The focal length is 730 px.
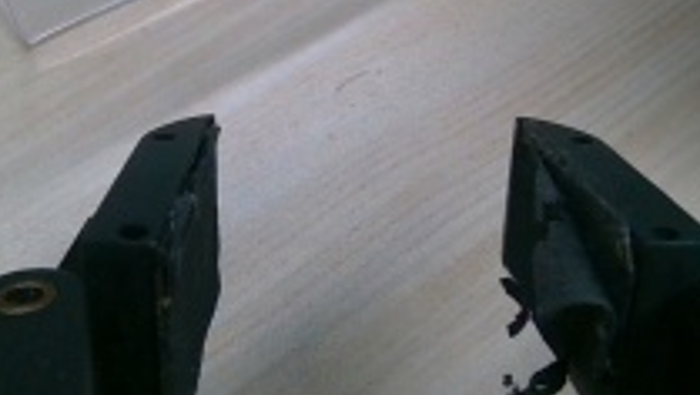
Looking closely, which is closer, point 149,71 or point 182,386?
point 182,386

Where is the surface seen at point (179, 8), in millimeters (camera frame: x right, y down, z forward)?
(-40, -45, 166)

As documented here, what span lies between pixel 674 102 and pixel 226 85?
0.104 meters

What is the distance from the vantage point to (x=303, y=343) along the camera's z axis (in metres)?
0.134

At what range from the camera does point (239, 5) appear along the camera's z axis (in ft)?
0.556

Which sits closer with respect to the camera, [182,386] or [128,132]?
[182,386]

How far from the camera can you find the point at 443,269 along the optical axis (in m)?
0.144

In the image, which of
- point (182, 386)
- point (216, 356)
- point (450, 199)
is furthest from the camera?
point (450, 199)

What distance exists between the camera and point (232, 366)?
0.130 meters

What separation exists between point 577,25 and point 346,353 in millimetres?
101

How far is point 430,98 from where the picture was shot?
163mm

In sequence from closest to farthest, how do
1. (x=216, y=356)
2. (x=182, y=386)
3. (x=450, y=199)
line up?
(x=182, y=386) → (x=216, y=356) → (x=450, y=199)

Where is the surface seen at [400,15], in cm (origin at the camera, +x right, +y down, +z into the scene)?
(1.2, -4.4, 17.4)

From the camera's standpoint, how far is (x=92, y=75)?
0.508 ft

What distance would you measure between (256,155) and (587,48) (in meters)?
0.085

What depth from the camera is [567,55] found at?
0.572 feet

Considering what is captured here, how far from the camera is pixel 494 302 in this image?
142mm

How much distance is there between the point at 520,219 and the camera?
10.1 centimetres

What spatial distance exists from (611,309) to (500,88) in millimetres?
96

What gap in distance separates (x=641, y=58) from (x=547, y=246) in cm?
10.5

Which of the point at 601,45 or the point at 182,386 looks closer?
the point at 182,386

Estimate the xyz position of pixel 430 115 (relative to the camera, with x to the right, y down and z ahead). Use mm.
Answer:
(18, -18, 161)
